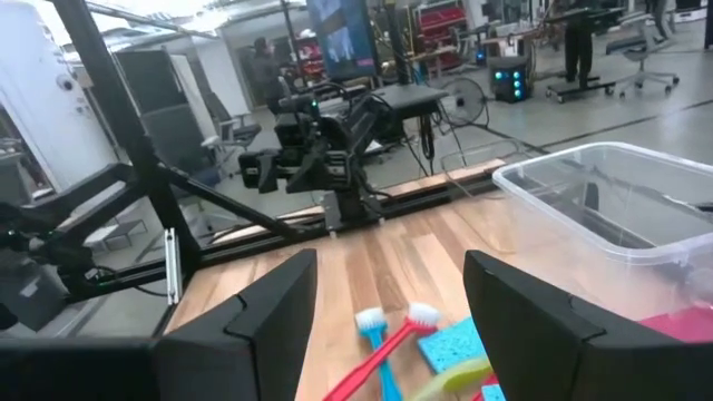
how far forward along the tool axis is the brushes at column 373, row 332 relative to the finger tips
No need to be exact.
I'd say 11 in.
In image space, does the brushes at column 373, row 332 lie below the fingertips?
Yes.
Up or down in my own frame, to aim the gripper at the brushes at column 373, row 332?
Move the gripper down.
